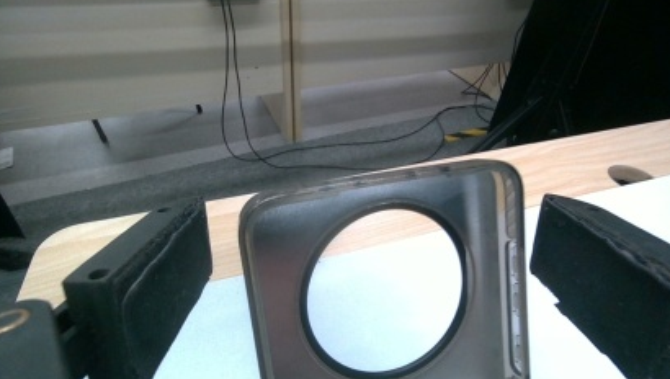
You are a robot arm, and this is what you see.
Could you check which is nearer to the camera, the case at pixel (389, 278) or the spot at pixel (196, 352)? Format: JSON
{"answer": "spot at pixel (196, 352)"}
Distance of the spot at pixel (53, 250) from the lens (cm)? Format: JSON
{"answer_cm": 26.5}
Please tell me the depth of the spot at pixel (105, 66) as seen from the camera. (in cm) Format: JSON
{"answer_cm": 107.3}
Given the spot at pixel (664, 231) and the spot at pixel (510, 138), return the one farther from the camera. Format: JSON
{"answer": "spot at pixel (510, 138)"}
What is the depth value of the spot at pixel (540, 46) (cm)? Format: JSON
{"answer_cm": 118.8}
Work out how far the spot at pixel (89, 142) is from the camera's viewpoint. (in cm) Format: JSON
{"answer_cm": 155.5}
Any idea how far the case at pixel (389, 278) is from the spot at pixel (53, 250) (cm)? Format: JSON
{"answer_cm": 25.1}
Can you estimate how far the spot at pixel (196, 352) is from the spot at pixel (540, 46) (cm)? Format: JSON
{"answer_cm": 138.1}
